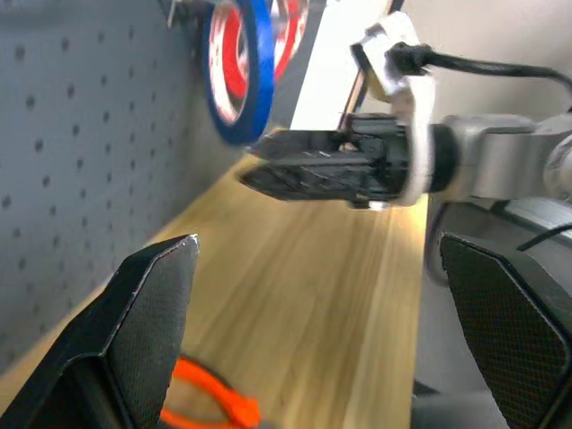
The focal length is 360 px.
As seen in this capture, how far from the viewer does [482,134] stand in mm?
239

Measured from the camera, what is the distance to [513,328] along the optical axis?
0.07 metres

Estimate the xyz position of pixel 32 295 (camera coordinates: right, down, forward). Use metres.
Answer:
(-0.178, 0.057, 0.247)

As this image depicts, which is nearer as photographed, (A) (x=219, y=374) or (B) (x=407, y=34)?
(B) (x=407, y=34)

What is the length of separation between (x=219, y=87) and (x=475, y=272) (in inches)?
10.51

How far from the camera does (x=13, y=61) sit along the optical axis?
0.18 metres

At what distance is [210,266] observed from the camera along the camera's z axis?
0.35 m

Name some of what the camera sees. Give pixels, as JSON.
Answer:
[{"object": "tape", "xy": [243, 71]}]

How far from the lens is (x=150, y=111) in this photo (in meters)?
0.29

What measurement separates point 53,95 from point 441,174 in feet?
0.84

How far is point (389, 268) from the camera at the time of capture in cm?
42.8

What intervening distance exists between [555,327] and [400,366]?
0.30m

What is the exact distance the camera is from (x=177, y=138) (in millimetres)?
340

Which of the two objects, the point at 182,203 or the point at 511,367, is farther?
the point at 182,203

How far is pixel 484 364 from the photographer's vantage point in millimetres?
80

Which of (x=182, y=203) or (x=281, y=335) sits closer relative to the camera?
(x=281, y=335)

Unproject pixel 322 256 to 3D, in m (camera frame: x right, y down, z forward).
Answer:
(0.042, 0.049, 0.412)

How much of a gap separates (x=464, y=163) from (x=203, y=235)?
0.26 meters
